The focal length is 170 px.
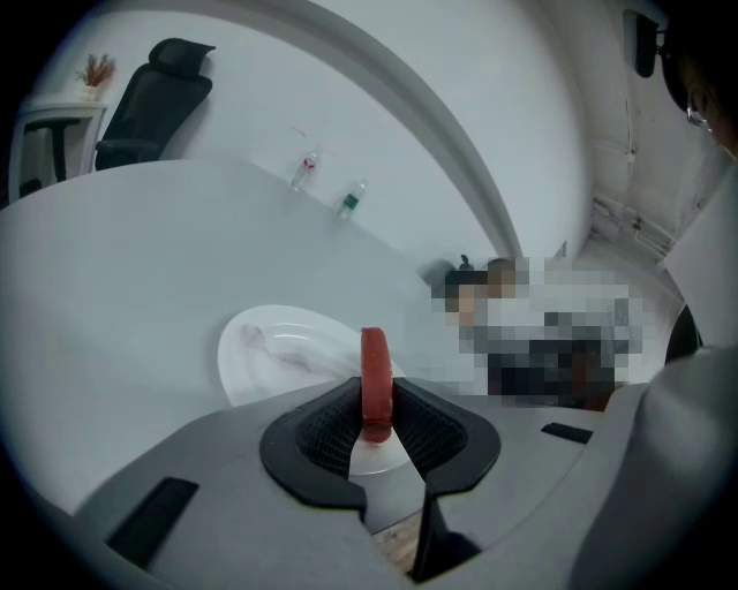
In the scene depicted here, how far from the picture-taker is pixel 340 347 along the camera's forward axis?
0.152 meters

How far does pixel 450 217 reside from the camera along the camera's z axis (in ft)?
3.373

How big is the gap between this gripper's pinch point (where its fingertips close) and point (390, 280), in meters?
0.387

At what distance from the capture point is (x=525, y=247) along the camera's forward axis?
1.187 m

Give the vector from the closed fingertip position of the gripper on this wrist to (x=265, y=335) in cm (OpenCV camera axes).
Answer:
(-8.5, -2.3, 0.3)

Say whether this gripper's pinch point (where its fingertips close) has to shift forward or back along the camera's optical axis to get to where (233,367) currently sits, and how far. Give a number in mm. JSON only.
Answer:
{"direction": "back", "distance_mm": 27}

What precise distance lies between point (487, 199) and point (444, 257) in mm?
513

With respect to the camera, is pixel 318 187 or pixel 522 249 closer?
pixel 318 187

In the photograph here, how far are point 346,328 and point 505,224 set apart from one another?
1.475 m

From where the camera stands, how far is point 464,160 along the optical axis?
2.615 ft

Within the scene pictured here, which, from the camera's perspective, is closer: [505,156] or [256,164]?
[256,164]

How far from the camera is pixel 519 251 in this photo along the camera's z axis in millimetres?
1237

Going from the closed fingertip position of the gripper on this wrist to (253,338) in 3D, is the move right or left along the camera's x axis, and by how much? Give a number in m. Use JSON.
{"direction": "left", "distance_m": 0.090}

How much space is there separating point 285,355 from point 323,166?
88.0cm

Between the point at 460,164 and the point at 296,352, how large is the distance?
121.2cm

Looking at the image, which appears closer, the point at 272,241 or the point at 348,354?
the point at 348,354

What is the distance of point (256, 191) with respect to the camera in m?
0.349

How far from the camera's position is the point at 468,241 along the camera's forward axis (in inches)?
46.89

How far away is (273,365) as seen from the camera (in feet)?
0.343

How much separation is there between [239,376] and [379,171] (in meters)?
0.965

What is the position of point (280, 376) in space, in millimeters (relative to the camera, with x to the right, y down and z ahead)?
(-67, 60, 112)

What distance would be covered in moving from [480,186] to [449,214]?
11.58 inches

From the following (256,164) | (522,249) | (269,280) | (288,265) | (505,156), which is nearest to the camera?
(269,280)

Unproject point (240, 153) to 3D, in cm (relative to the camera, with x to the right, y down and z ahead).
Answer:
(-58.9, -63.1, 53.9)

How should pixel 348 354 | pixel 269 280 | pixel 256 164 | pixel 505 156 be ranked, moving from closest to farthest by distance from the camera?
pixel 348 354 < pixel 269 280 < pixel 256 164 < pixel 505 156

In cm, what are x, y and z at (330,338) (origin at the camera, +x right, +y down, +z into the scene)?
(-3.7, 3.9, 15.0)

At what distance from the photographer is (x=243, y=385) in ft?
0.262
